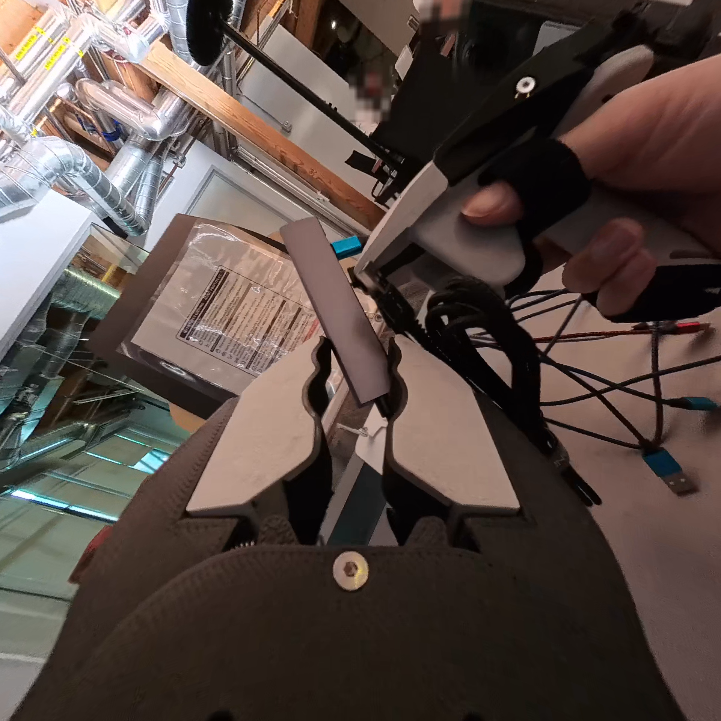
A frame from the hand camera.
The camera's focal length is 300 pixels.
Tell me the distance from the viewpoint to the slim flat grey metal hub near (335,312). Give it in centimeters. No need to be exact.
It's 14 cm away.
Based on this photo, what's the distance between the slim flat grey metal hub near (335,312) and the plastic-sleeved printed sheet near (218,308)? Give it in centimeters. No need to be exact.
Approximately 37 cm.
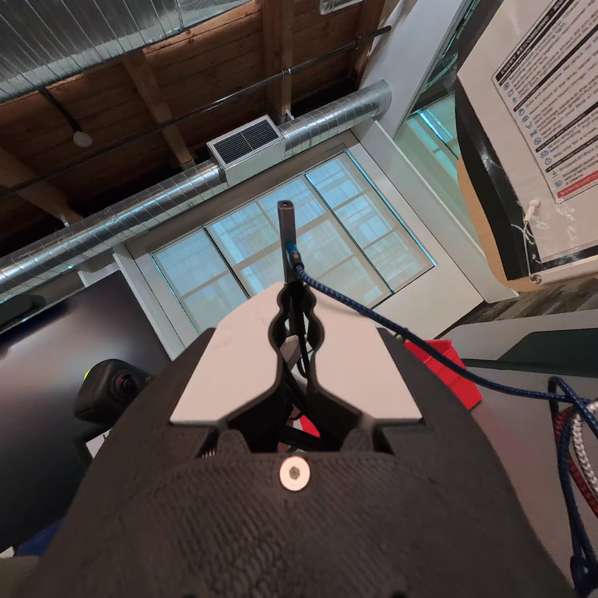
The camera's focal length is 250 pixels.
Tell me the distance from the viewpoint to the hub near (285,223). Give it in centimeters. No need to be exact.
It's 13 cm away.
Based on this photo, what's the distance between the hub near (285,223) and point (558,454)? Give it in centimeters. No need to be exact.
Approximately 18 cm.
